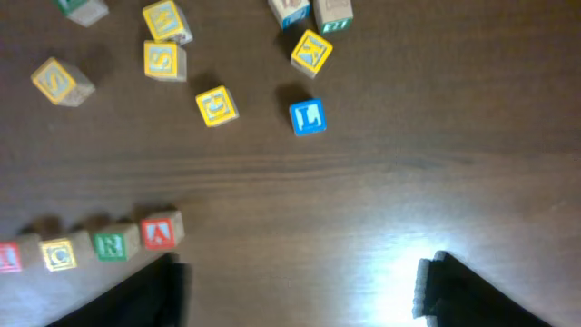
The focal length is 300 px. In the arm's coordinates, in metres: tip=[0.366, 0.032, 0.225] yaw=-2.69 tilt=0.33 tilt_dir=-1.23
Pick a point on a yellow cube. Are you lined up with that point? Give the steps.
Yellow cube: pixel (219, 109)
Spot straight below the gripper: (281, 173)
Gap right in the picture ~ -0.061 m
Gap up in the picture ~ 0.067 m
Picture right, in the arm's axes = (cos(yaw), sin(yaw)) = (cos(-2.69), sin(-2.69)) = (-0.900, -0.436)
Picture up, in the arm's axes = (-sin(yaw), cos(yaw)) = (0.436, -0.900)
Move = gap right * picture right + gap up * picture up = -0.061 * (-0.900, -0.436) + 0.067 * (0.436, -0.900) = (0.084, -0.034) m
New position = tip + move = (0.366, 0.032) + (0.084, -0.034) = (0.450, -0.002) m
Length of the move = sqrt(0.084**2 + (-0.034)**2) = 0.091 m
Lined up (within 0.02 m)? 0.091 >= 0.02, so no
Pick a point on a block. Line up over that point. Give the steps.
Block: pixel (59, 80)
Spot straight below the gripper: (281, 173)
Gap right in the picture ~ -0.215 m
Gap up in the picture ~ 0.095 m
Picture right, in the arm's axes = (cos(yaw), sin(yaw)) = (cos(-2.69), sin(-2.69)) = (-0.900, -0.436)
Picture up, in the arm's axes = (-sin(yaw), cos(yaw)) = (0.436, -0.900)
Move = gap right * picture right + gap up * picture up = -0.215 * (-0.900, -0.436) + 0.095 * (0.436, -0.900) = (0.235, 0.008) m
New position = tip + move = (0.366, 0.032) + (0.235, 0.008) = (0.601, 0.040) m
Length of the move = sqrt(0.235**2 + 0.008**2) = 0.235 m
Lined up before the move (within 0.02 m)? 0.235 >= 0.02, so no
